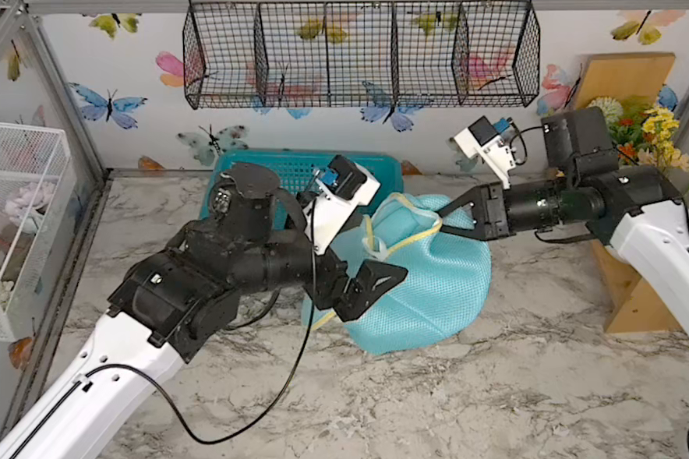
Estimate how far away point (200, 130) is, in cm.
119.3
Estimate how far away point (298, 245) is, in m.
0.572
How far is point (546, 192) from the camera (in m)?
0.681
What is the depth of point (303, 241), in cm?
57.8
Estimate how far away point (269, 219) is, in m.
0.519
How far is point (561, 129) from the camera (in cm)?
65.2
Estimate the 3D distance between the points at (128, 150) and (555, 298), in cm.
89.4
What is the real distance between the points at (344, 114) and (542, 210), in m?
0.580
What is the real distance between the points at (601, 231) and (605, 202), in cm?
3.3
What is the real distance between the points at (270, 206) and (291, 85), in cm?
66.8
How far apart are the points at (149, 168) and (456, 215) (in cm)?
78.9
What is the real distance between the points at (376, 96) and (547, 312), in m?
0.500
